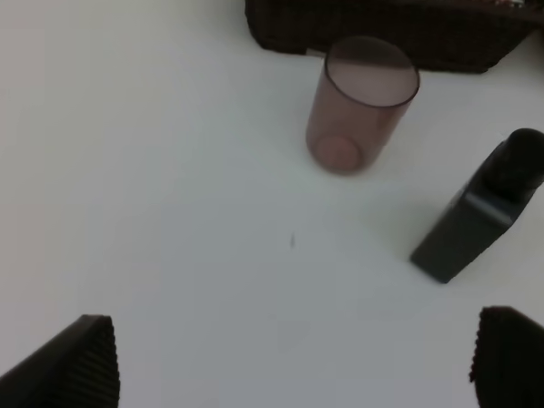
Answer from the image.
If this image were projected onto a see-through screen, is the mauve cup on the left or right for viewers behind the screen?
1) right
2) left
2
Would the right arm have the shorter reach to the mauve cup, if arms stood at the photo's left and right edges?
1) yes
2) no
1
